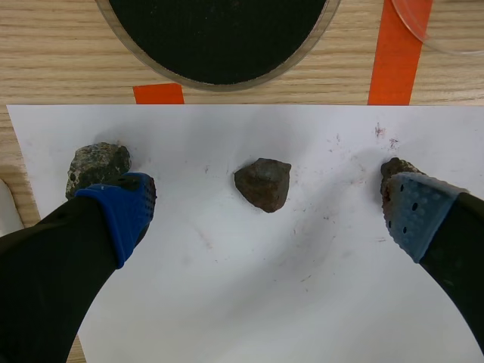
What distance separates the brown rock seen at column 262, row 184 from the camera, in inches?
4.9 in.
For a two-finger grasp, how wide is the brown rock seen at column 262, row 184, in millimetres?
25 mm.
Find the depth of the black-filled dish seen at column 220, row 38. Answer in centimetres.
11.6 cm.
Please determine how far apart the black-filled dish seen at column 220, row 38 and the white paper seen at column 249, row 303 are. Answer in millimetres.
143 mm.
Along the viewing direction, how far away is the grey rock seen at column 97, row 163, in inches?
4.6 in.
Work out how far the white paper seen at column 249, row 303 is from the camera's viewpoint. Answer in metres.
0.179 m.
